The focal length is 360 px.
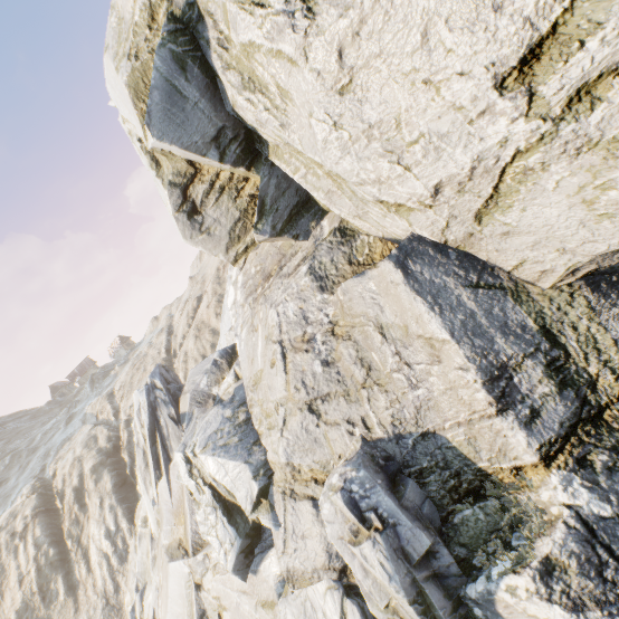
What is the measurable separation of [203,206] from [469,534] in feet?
43.0

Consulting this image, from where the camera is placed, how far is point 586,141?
5.42m

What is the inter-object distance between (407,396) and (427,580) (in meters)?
3.91

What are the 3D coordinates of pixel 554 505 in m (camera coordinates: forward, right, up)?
(6.71, 4.56, -3.67)

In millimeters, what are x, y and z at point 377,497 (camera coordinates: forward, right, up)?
(8009, 1521, -4292)

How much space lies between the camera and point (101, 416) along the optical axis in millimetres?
40966

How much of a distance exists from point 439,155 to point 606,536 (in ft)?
24.1

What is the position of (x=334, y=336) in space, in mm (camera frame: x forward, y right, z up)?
(10529, 716, -827)

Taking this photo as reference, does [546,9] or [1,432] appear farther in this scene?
[1,432]

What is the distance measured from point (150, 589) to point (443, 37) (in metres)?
25.5

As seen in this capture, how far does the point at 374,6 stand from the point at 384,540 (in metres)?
9.85

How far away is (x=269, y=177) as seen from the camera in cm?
1138

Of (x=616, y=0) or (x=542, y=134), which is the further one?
(x=542, y=134)

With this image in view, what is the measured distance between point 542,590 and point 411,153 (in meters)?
8.46

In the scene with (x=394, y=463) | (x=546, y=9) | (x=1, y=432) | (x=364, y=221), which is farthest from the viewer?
(x=1, y=432)

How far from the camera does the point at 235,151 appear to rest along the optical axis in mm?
10899

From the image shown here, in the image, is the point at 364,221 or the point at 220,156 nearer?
the point at 364,221

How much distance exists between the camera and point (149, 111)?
32.2ft

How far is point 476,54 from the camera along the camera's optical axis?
5433 millimetres

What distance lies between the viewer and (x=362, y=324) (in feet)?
31.9

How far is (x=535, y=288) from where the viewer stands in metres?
7.70

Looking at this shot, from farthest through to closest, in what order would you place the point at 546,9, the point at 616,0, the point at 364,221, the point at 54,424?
the point at 54,424
the point at 364,221
the point at 546,9
the point at 616,0

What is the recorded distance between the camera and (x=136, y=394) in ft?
68.7
